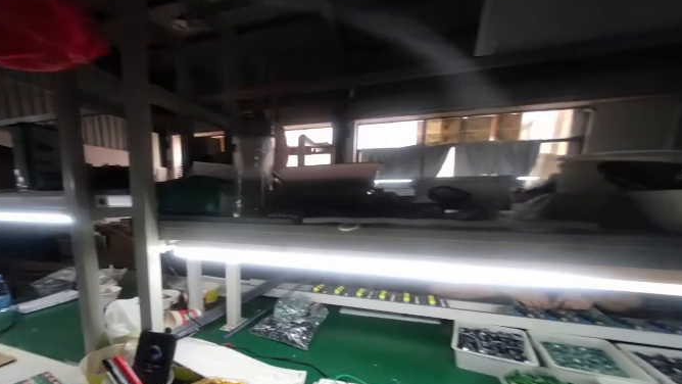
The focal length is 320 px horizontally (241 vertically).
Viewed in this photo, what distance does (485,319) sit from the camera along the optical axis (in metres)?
0.865

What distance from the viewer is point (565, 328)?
85.7 centimetres

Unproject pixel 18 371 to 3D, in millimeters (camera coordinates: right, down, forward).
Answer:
(-660, 484, 477)

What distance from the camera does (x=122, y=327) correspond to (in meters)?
0.553

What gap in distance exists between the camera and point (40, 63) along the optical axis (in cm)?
38.2

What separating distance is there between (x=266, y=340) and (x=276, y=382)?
0.659 feet

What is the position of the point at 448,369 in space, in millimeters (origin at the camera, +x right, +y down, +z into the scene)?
(250, 546, 730)

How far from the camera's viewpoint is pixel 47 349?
600 mm

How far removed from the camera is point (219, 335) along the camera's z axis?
2.464 feet

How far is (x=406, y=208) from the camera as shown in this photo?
49.0 centimetres

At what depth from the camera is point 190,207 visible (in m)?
0.553

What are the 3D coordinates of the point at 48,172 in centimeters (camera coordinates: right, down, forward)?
(-62.5, -6.4, 60.2)

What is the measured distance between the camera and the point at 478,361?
676mm
